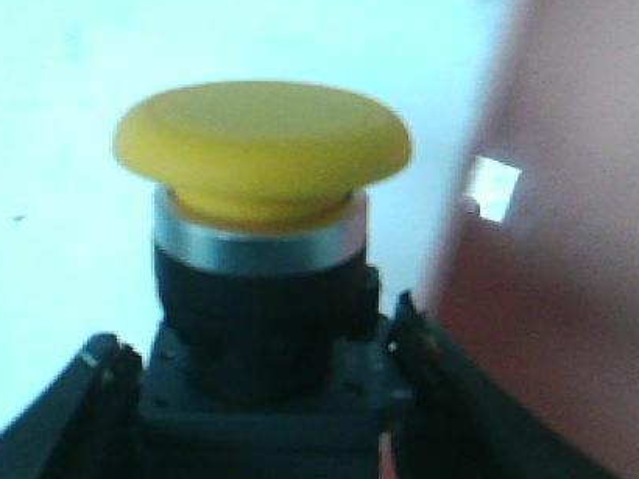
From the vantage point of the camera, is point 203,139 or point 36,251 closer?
point 203,139

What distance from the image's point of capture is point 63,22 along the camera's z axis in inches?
11.50

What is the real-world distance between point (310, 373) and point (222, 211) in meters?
0.026

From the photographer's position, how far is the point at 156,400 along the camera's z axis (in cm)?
9.1

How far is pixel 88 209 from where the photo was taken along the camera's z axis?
0.993 ft

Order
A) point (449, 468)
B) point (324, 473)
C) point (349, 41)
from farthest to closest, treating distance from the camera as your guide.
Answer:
point (349, 41) > point (324, 473) > point (449, 468)

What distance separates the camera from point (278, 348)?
0.104m

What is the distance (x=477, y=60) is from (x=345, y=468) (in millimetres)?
207

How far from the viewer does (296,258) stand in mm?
99

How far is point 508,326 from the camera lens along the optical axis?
0.292m

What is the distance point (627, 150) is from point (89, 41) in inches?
8.00

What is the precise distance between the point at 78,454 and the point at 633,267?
0.245 meters

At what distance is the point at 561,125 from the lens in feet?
0.915

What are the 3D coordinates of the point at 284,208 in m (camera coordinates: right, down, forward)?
(-0.004, -0.004, 0.099)

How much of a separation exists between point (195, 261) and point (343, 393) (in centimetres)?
2.7

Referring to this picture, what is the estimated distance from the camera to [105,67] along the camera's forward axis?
0.294m

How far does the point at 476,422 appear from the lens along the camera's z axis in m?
0.091

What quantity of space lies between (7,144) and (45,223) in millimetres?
36

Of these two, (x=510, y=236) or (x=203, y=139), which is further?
(x=510, y=236)

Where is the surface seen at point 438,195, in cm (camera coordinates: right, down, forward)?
(4.4, -1.6, 29.0)

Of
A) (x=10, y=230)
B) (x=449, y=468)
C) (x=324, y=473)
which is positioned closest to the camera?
(x=449, y=468)

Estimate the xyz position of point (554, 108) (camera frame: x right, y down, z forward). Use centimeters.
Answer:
(8.2, -4.7, 27.8)
